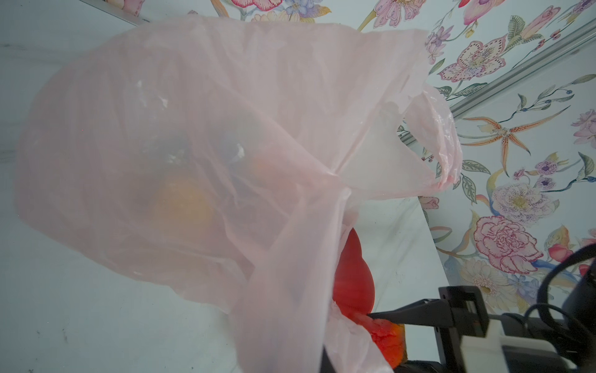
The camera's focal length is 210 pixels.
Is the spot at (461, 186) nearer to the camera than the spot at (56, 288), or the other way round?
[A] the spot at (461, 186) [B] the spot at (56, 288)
[B]

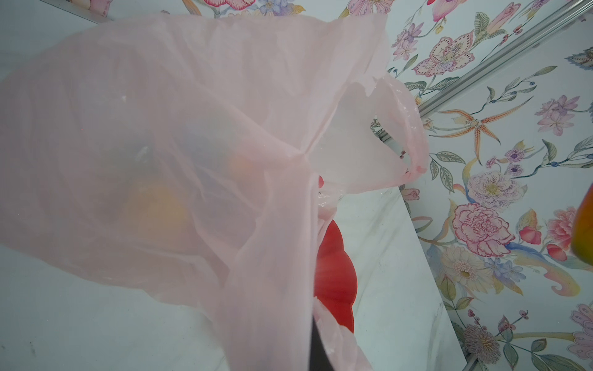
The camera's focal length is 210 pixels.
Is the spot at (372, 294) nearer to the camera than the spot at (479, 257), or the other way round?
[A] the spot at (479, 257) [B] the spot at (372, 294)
[B]

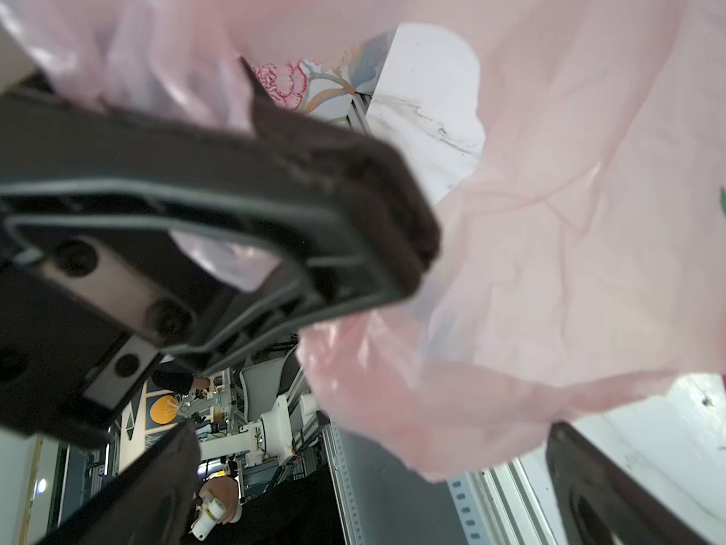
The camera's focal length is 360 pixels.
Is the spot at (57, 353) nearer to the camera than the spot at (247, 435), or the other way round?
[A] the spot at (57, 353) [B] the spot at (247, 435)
[A]

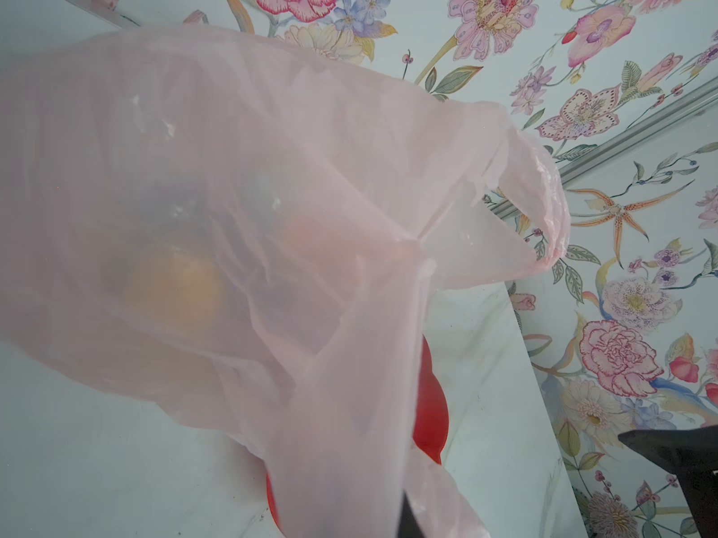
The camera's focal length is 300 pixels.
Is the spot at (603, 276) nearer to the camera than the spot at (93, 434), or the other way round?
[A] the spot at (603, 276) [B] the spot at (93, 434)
[B]

